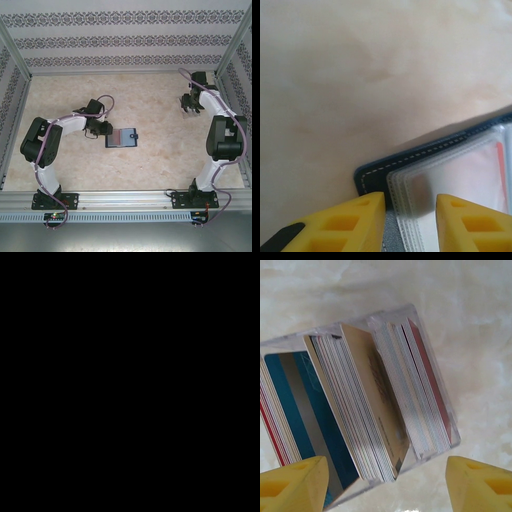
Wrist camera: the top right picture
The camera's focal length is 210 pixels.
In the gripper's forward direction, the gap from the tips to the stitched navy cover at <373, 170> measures 0.2 inches.
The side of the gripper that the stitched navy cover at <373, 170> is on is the left.
